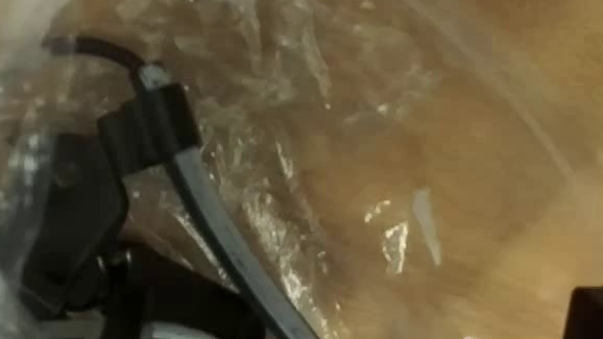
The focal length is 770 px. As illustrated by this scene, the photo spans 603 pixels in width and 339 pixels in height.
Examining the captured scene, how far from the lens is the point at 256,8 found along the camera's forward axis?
19.2 centimetres

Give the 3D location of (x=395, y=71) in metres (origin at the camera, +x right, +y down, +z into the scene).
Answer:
(0.024, -0.025, 0.204)

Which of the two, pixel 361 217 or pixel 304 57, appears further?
pixel 361 217

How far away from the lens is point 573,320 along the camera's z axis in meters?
0.162

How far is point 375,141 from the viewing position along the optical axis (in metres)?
0.213

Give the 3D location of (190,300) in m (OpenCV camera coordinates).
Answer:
(-0.030, 0.035, 0.199)

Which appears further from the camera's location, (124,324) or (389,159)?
(389,159)

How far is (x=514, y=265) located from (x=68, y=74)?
0.469ft

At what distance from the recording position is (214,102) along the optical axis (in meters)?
0.202

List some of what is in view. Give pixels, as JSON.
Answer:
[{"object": "grey flat cable", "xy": [279, 301]}]

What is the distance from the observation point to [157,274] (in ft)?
0.650

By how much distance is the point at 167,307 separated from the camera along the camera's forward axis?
0.196 metres

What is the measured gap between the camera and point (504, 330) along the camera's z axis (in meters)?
0.252

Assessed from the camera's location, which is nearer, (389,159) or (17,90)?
(17,90)

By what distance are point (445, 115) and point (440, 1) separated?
31 mm

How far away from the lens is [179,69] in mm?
197

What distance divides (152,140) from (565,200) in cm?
12.4

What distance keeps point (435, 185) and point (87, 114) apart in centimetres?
9.8
